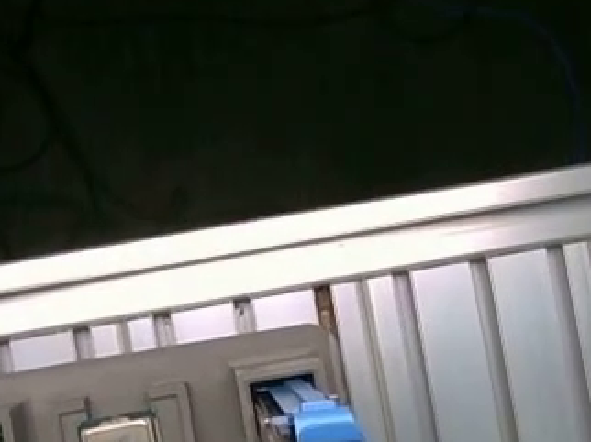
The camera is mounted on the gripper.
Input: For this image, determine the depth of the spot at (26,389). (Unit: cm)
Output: ~33.1 centimetres.
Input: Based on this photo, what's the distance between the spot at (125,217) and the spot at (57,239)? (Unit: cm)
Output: ~11.5 centimetres.
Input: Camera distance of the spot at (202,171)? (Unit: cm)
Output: ~118.5 centimetres.
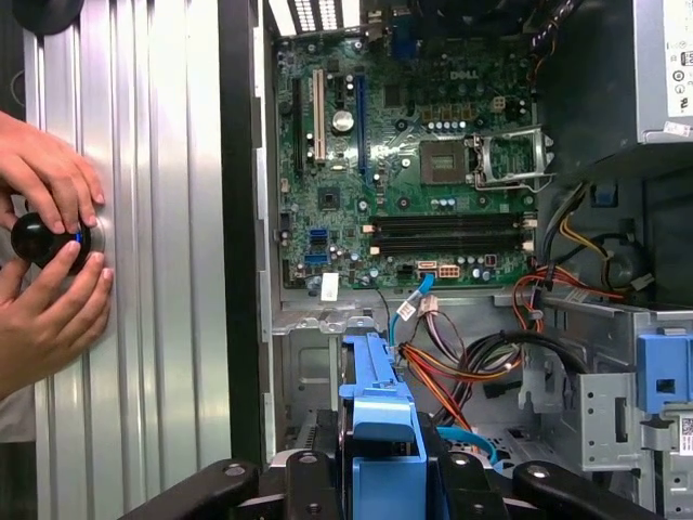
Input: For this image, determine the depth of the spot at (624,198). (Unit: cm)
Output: ~40.9 centimetres.
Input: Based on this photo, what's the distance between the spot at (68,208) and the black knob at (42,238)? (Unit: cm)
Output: ~3.6 centimetres.
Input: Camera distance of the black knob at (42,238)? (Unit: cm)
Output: ~39.3 centimetres.
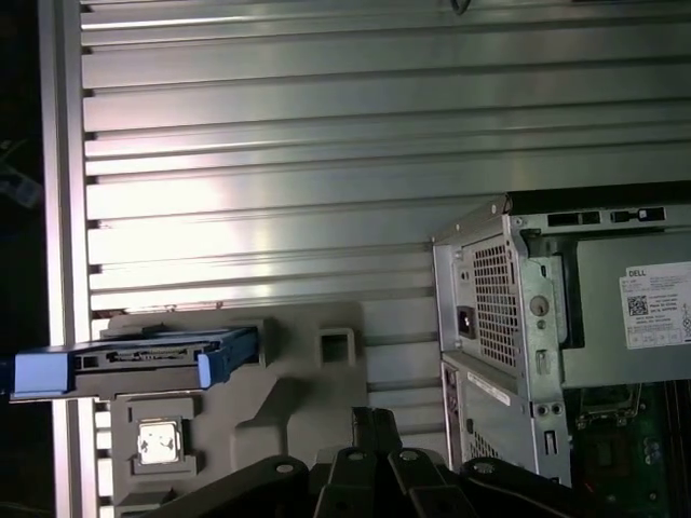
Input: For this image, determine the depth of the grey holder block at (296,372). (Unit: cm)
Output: ~36.4 centimetres.
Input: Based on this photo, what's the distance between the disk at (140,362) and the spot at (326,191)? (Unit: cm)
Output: ~21.8 centimetres.
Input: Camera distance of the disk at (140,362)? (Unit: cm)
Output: ~21.6 centimetres.
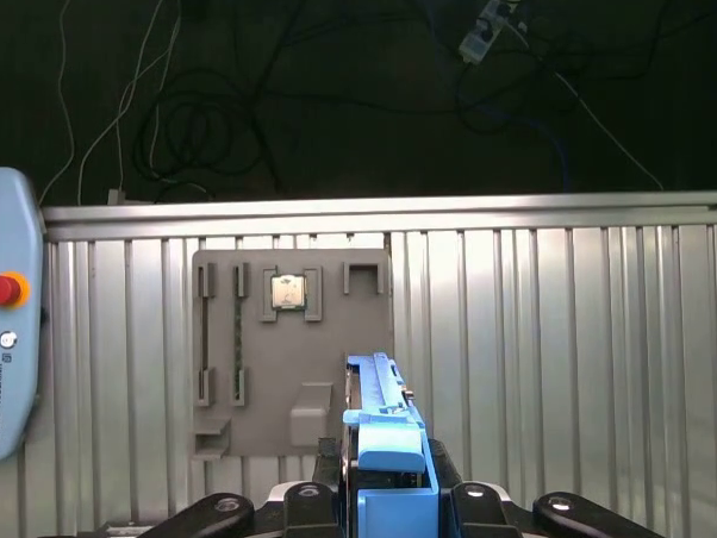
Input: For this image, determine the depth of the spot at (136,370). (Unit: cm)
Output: ~49.6 centimetres.
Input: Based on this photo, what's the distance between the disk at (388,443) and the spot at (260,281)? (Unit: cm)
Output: ~37.9 centimetres.
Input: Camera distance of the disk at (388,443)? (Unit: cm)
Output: ~12.8 centimetres.
